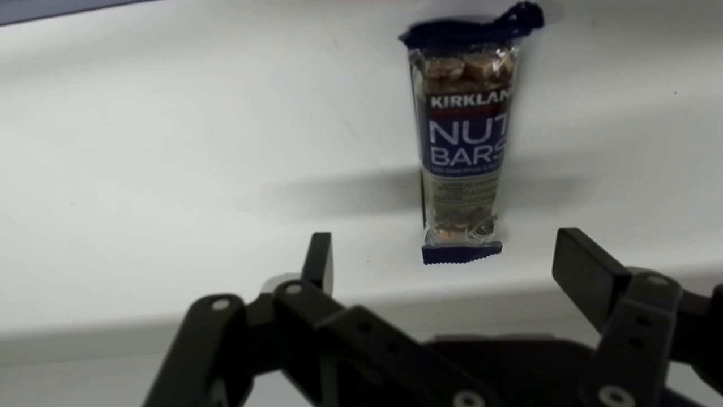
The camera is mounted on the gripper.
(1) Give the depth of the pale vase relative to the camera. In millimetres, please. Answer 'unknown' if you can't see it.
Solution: unknown
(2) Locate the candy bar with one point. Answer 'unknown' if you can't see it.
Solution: 460,135
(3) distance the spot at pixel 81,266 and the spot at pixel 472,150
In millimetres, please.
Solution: 246 mm
